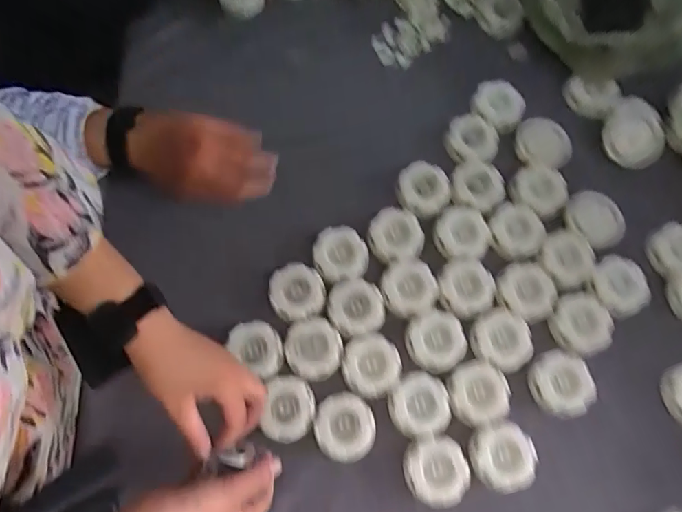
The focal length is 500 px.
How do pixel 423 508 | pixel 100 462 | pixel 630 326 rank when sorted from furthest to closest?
pixel 630 326 > pixel 423 508 > pixel 100 462

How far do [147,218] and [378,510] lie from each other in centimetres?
44.6

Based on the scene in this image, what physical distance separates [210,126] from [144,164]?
98 millimetres

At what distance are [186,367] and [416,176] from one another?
16.65 inches

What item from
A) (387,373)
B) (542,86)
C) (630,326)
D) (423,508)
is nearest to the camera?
(423,508)

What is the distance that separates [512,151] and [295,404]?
19.20 inches

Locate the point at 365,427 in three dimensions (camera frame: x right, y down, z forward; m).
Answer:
(0.027, 0.187, 0.549)

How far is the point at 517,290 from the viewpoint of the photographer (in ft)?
2.025

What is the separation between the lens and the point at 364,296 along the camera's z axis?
60.4 cm

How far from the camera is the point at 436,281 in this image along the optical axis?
63.2cm

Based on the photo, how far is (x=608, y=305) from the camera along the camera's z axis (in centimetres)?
62.2

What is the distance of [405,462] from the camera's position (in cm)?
54.6

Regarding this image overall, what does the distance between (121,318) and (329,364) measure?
0.254m

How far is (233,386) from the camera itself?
1.379ft

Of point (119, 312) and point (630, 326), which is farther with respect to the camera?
point (630, 326)

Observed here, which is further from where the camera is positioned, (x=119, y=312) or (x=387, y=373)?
(x=387, y=373)

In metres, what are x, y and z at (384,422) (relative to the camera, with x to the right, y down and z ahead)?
(0.048, 0.184, 0.558)

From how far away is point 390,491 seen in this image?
54.0 centimetres

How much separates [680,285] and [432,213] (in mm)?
318

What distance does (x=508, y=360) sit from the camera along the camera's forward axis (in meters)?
0.593

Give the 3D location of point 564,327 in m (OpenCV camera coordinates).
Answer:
(0.269, 0.085, 0.604)

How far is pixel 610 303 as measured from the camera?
0.622m

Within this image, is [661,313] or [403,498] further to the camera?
[661,313]
